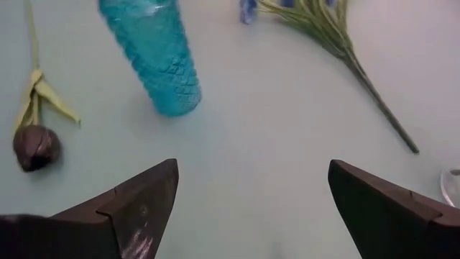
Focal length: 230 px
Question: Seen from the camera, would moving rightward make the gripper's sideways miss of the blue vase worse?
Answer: Yes.

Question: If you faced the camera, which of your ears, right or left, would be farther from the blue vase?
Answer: Left.

